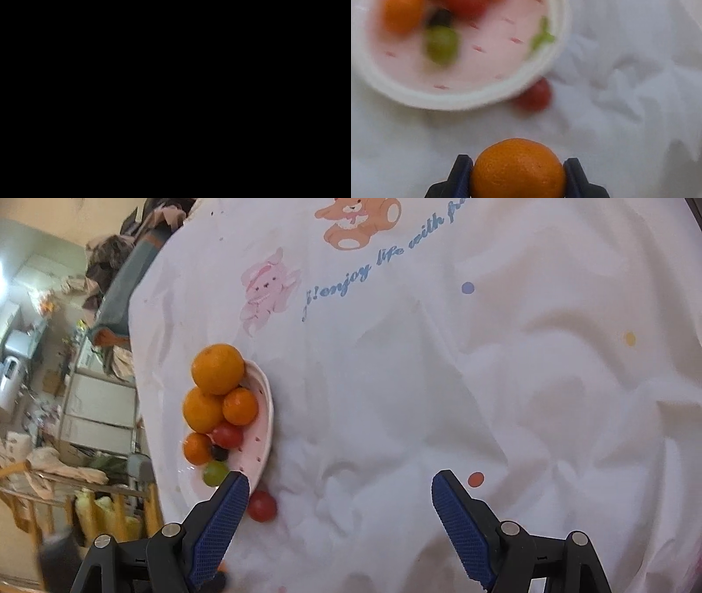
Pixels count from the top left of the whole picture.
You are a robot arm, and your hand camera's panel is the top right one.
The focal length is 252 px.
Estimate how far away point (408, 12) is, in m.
0.183
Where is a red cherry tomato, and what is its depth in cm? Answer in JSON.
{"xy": [467, 1], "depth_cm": 20.0}
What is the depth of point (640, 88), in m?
0.217
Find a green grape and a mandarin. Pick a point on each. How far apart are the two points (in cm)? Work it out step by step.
Green grape: at (440, 42), depth ≈ 18.2 cm
Mandarin: at (517, 183), depth ≈ 9.7 cm
Gap in the image plane ≈ 9.6 cm
Depth gap = 18.2 - 9.7 = 8.5 cm
Total distance = √(gap in the image plane² + depth gap²) = √(9.6² + 8.5²) = 12.8 cm
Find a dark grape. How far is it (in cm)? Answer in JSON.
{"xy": [439, 16], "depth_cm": 19.9}
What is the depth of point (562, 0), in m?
0.210
